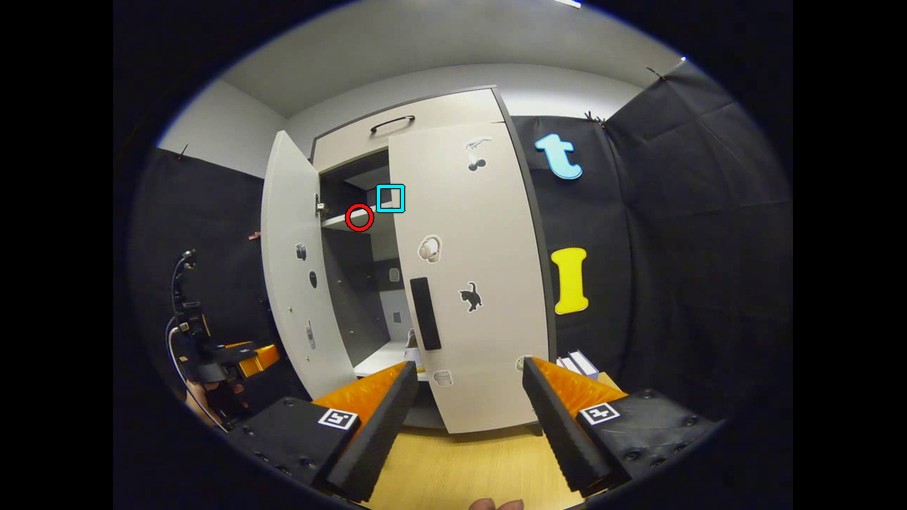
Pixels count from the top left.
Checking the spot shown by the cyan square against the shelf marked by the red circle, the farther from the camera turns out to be the spot shown by the cyan square.
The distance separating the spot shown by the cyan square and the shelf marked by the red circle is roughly 275 mm.
